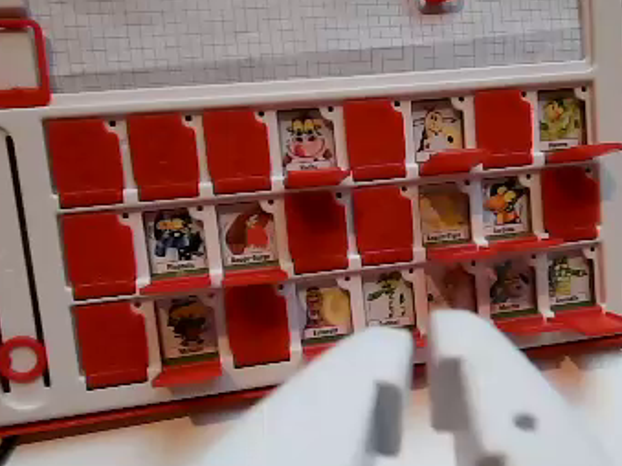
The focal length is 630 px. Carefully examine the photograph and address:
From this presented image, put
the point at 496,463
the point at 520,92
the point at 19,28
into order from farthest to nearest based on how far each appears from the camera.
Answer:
the point at 520,92
the point at 19,28
the point at 496,463

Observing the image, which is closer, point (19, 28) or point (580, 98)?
point (19, 28)

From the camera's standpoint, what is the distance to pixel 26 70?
0.894 feet

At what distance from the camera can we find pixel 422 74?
0.967 ft

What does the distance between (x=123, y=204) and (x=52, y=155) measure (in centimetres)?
3.4

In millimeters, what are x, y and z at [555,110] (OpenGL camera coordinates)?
(119, 60, -306)

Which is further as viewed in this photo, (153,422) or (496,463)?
(153,422)

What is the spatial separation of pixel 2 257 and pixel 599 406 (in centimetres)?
27.4

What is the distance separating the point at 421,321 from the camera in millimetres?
299

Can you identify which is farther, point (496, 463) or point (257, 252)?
point (257, 252)

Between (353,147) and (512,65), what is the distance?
0.087m

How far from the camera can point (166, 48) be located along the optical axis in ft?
0.923

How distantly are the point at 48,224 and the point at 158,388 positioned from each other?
83mm

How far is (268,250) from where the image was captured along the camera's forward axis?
29.3 cm

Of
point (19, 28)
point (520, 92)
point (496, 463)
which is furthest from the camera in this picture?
point (520, 92)

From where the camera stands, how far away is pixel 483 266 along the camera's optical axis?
0.303m

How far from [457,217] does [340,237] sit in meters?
0.060

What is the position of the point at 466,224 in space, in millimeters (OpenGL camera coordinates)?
(76, 4, -304)

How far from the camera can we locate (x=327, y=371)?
90 millimetres

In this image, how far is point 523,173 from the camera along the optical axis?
300 mm

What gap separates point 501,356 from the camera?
90 millimetres

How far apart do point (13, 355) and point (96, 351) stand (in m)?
0.033

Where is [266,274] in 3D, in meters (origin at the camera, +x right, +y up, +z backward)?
(-0.019, -0.018, -0.278)
